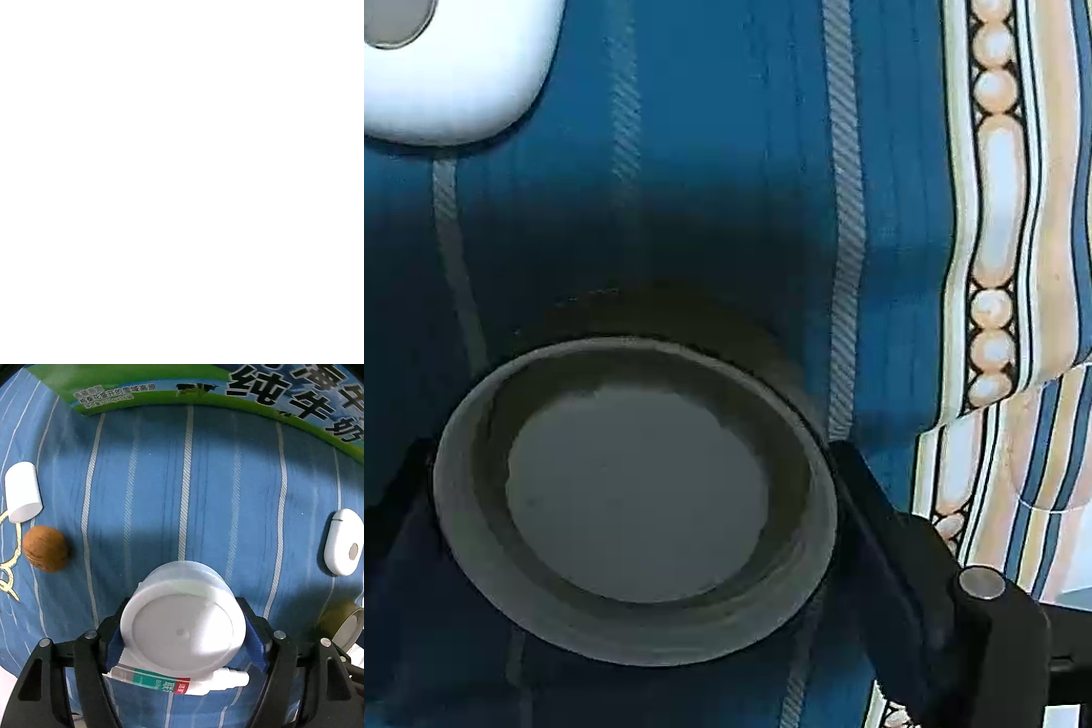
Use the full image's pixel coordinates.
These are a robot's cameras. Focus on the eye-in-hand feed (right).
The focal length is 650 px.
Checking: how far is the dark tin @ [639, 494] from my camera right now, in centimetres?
roughly 10.0 centimetres
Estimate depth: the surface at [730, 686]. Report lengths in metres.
roughly 0.150 metres
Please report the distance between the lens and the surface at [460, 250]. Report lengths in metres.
roughly 0.106 metres
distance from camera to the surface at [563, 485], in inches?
roughly 3.9 inches
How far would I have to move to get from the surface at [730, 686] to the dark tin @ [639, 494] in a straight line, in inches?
roughly 3.2 inches
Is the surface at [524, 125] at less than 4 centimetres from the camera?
no
